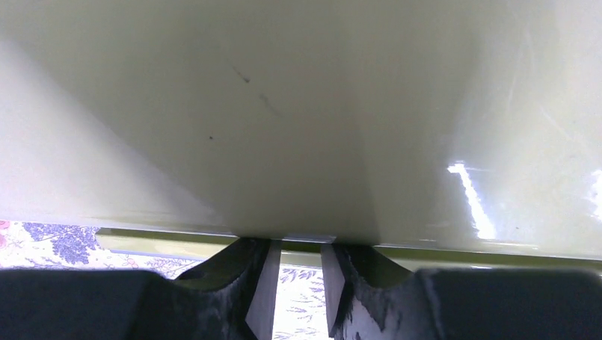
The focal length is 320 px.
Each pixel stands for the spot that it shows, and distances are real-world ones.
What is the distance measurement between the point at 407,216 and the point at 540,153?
0.109ft

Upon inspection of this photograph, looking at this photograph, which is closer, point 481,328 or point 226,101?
point 481,328

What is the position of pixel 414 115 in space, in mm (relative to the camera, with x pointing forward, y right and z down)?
(64, 22, -11)

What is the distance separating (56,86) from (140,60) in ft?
0.08

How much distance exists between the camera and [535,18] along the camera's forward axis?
52mm

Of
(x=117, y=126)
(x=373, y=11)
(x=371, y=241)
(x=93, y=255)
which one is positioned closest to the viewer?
(x=373, y=11)

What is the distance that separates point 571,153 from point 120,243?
0.430ft

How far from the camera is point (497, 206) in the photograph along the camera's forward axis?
81mm

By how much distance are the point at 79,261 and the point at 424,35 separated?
469 millimetres

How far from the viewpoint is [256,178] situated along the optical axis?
80mm

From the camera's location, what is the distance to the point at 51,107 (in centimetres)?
7.5

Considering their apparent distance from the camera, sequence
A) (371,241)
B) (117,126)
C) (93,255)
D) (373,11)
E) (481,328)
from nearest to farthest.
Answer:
(481,328) → (373,11) → (117,126) → (371,241) → (93,255)

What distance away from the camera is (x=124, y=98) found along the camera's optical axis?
6.9cm

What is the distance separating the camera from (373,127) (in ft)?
0.22

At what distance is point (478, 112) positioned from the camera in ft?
0.21

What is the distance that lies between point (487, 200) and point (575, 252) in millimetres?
36

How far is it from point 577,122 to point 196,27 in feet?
0.25

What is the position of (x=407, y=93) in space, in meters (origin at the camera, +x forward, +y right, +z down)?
(0.061, 0.020, -0.014)

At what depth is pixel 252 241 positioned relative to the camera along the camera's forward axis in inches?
3.93

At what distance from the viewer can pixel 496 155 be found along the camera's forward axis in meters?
0.07

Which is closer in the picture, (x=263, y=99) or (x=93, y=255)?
(x=263, y=99)

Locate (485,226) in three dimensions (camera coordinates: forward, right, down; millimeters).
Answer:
(86, 50, 15)

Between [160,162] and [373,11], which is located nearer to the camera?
[373,11]
